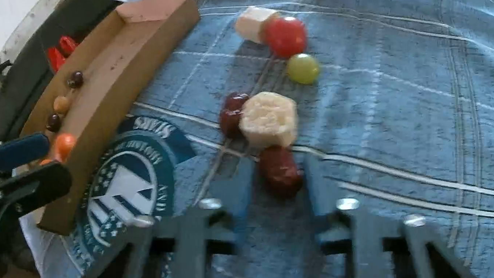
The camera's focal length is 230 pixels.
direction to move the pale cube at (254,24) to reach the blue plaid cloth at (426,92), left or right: right
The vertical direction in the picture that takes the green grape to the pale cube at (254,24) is up.
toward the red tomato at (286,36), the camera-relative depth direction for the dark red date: farther
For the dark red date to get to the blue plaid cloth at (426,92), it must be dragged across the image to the right.
